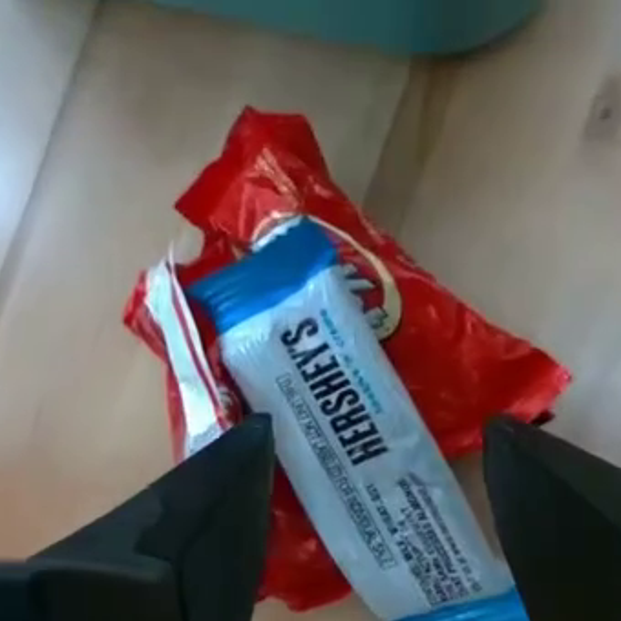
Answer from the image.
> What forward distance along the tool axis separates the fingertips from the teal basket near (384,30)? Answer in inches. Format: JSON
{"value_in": 1.9}
